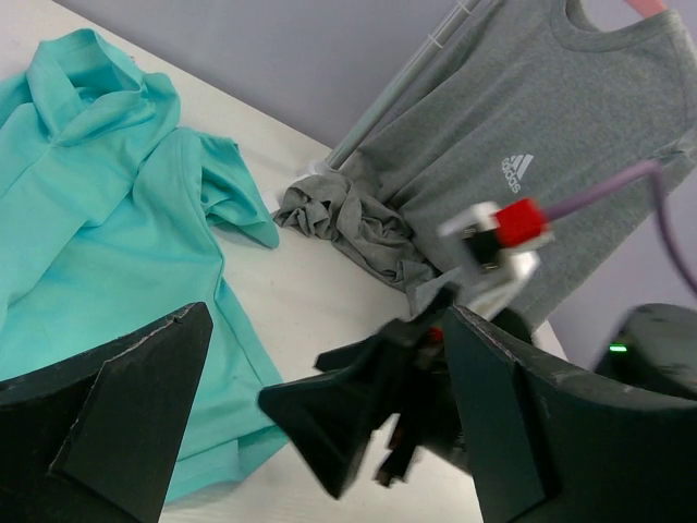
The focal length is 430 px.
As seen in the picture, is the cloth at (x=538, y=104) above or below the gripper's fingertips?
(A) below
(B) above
(B)
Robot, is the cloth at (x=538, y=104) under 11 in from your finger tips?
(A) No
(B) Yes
(A)
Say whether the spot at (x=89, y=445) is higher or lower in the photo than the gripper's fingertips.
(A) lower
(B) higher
(A)
